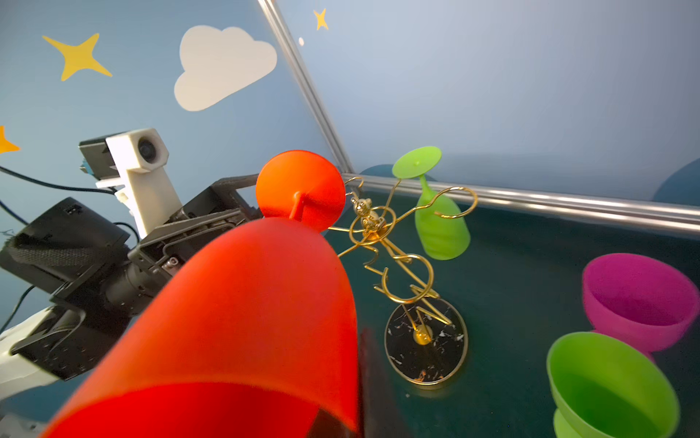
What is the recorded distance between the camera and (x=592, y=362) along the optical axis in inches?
10.29

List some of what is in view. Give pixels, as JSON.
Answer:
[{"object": "magenta glass", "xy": [636, 299]}]

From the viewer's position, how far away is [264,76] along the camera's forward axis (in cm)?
74.3

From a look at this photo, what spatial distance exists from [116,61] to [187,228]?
60.9cm

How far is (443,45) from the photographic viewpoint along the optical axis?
0.487 meters

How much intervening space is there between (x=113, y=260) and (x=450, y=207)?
16.61 inches

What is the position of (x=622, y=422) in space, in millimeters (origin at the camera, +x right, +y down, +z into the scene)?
(278, 215, 253)

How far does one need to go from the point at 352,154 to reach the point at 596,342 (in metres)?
0.774

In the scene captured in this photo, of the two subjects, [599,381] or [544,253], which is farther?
[544,253]

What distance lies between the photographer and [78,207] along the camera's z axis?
220mm

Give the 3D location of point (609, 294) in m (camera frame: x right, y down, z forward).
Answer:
(0.327, 0.112, 0.312)

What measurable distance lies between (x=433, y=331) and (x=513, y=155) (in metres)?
0.386

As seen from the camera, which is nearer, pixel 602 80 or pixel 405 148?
pixel 602 80

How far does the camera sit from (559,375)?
0.256 meters

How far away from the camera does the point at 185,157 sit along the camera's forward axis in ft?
2.105

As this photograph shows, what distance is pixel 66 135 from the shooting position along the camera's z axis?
0.504m

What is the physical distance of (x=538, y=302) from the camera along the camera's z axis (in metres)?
0.439

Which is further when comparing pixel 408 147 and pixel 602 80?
pixel 408 147
